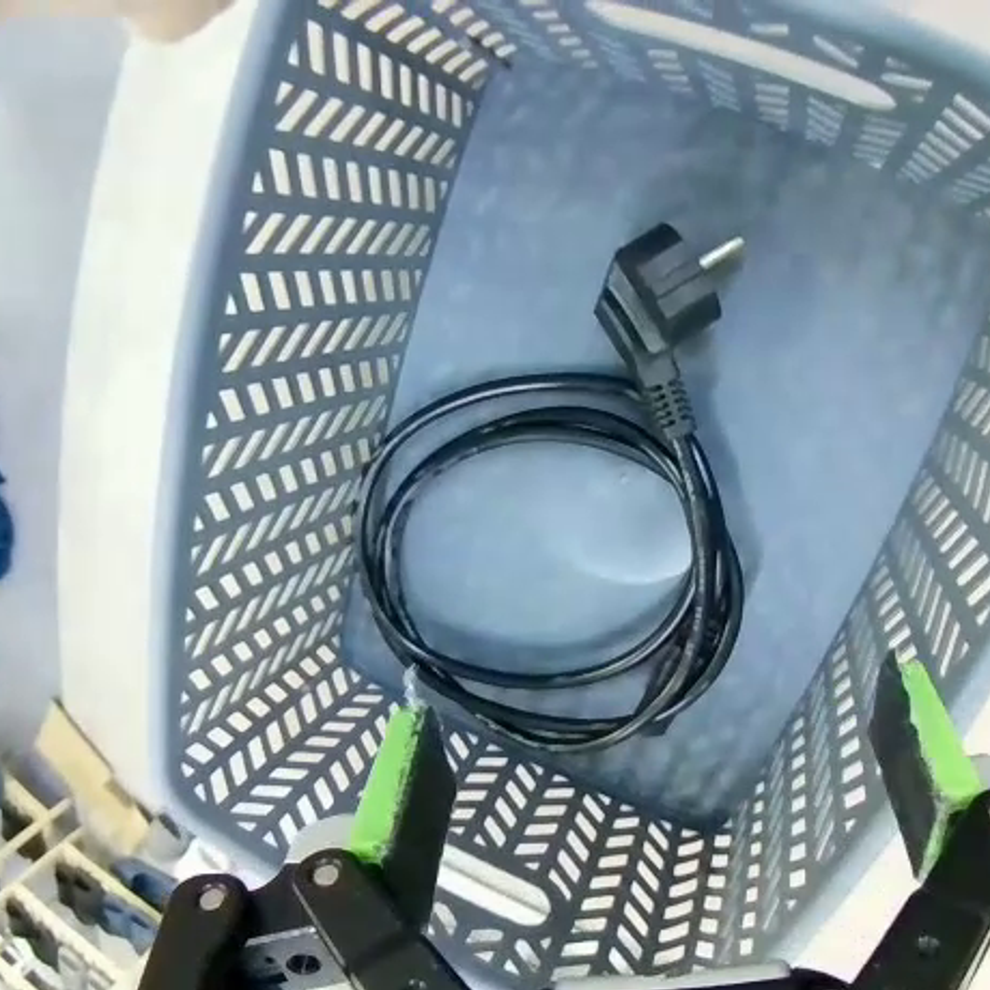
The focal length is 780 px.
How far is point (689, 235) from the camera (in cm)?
26.0
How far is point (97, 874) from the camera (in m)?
2.080
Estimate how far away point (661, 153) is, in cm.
25.3
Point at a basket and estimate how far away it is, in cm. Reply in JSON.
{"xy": [920, 375], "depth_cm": 24.9}
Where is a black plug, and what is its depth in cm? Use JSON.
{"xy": [657, 302], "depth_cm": 23.6}
